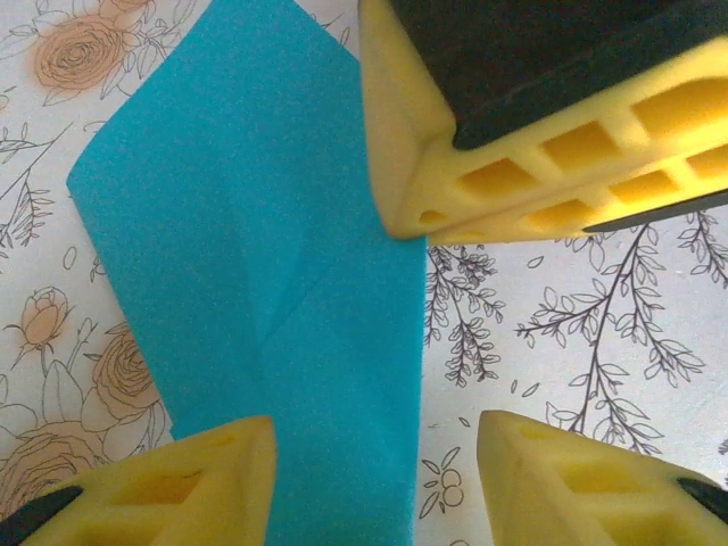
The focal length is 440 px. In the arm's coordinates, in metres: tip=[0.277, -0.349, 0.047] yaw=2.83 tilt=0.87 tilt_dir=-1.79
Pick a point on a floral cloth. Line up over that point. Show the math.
Floral cloth: at (593, 336)
Spot straight below the gripper: (387, 442)
Gap right in the image ≈ 0.058 m
Gap up in the image ≈ 0.026 m
Image right, in the arm's axes = (cos(yaw), sin(yaw)) = (cos(2.83), sin(2.83)) = (-0.952, 0.307)
Image up, in the arm's axes = (-sin(yaw), cos(yaw)) = (-0.307, -0.952)
Move = gap right · image right + gap up · image up = 0.058 · (-0.952, 0.307) + 0.026 · (-0.307, -0.952) = (-0.063, -0.007) m
New position = tip + move = (0.277, -0.349) + (-0.063, -0.007) = (0.214, -0.356) m
Distance to move = √((-0.063)² + (-0.007)²) = 0.063 m
Lined up before the move (within 0.02 m)? 0.063 ≥ 0.02, so no
